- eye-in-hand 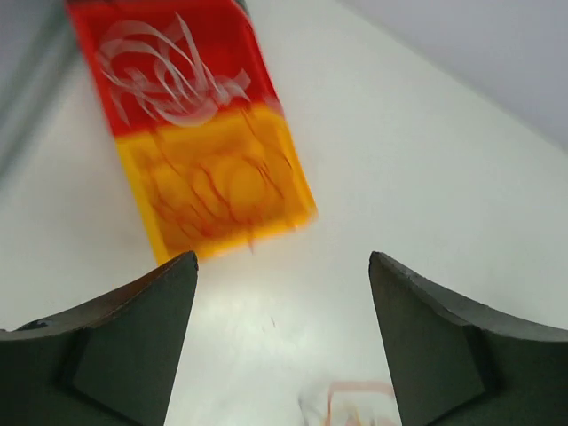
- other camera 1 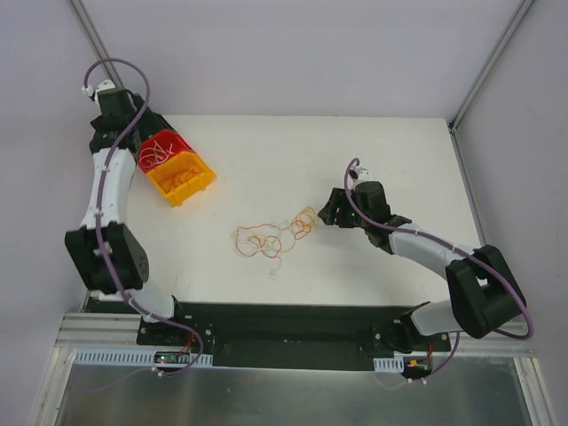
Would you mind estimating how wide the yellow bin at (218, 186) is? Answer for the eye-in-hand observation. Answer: approximately 116 millimeters
